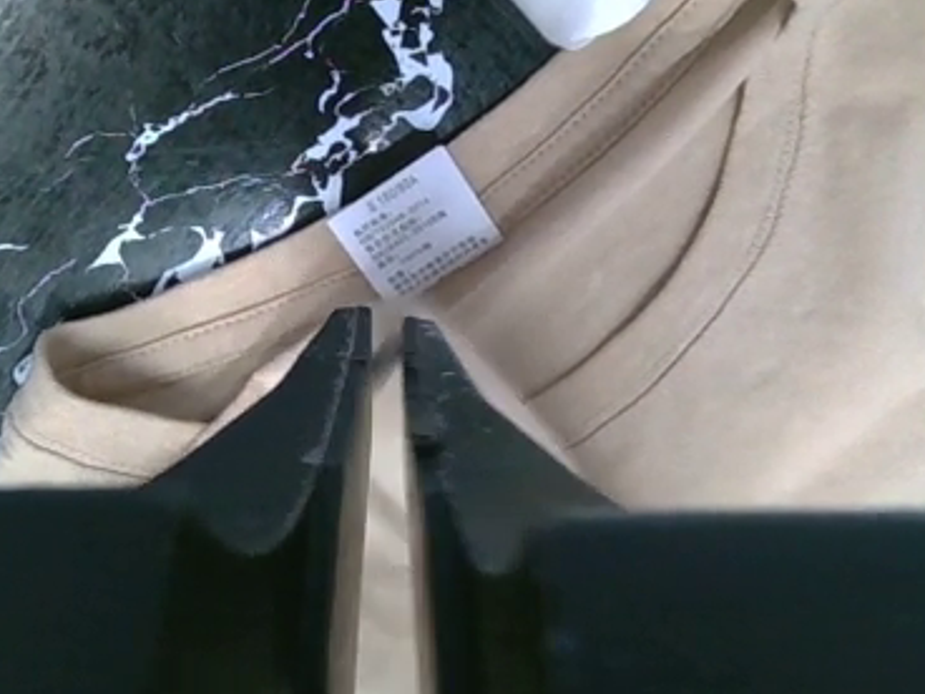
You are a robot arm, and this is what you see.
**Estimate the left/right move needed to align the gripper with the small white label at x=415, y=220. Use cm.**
right: 0.5

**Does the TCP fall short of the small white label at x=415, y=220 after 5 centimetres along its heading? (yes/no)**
Yes.

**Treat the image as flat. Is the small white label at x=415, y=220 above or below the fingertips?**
Above.

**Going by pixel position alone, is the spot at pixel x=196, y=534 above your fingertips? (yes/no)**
No.

